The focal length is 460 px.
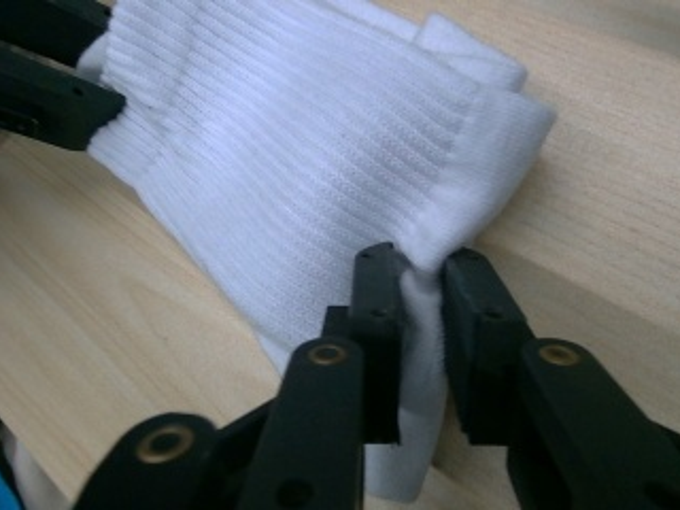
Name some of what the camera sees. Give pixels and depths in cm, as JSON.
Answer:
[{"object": "sock", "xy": [290, 139], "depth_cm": 10.3}]

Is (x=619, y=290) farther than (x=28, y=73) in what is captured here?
No

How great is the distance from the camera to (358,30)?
0.319 feet

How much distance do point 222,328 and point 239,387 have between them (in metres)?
0.018

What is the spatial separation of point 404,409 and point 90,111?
11.7cm

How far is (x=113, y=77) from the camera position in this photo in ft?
0.455

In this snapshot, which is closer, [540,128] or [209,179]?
[540,128]

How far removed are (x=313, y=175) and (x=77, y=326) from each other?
109 millimetres

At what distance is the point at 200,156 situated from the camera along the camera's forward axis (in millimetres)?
119

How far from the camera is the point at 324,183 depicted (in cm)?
9.6

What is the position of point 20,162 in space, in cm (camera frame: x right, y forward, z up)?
(-12.2, 18.6, 3.5)

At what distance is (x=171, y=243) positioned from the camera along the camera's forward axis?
149mm

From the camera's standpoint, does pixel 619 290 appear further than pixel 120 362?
No

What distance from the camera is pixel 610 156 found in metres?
0.102

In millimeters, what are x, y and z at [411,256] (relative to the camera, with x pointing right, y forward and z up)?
(15, 93, 0)

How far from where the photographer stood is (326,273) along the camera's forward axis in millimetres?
98

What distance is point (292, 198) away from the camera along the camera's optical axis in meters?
0.101

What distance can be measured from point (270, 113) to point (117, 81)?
0.061 meters
